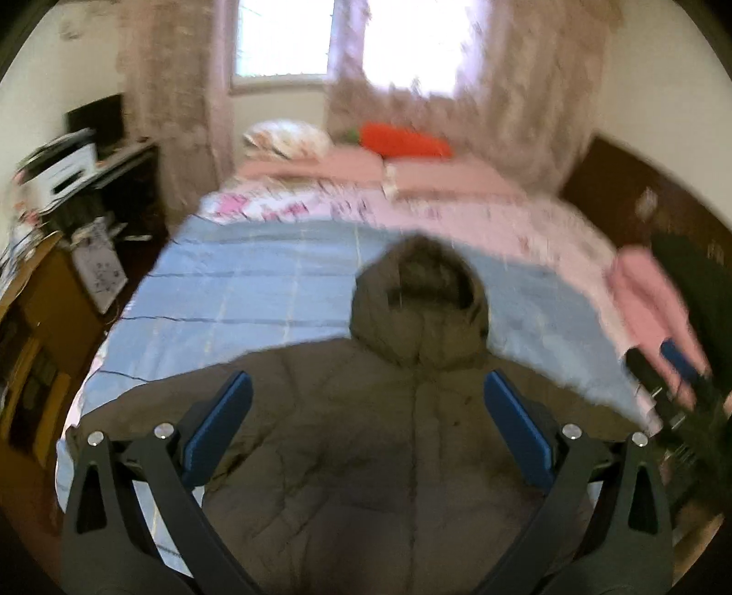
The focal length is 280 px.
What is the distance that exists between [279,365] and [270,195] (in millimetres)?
765

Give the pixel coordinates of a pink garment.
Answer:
(651, 293)

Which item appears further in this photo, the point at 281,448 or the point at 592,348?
the point at 592,348

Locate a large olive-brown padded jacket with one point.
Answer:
(367, 450)

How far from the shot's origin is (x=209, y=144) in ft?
3.92

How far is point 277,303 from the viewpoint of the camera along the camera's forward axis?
56.6 centimetres

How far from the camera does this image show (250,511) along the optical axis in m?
0.25

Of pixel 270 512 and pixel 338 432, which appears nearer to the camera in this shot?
pixel 270 512

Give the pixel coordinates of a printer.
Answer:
(64, 169)

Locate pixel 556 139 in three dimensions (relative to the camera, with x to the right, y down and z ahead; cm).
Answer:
(115.3, -94.1, 120.9)

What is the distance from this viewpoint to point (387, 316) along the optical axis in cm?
48.4

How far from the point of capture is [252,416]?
0.36m

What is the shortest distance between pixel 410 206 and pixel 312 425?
854 millimetres

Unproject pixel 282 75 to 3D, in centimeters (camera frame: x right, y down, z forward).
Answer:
(-45.3, -119.1, 111.6)

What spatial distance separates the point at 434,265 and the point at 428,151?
936 mm

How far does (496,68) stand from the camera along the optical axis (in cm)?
98.3

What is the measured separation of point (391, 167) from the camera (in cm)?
116.1

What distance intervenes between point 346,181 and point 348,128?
398 mm

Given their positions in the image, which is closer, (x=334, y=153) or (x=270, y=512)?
(x=270, y=512)

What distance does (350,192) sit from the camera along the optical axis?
1047 mm

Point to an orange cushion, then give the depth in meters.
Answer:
(403,139), 1.226 meters
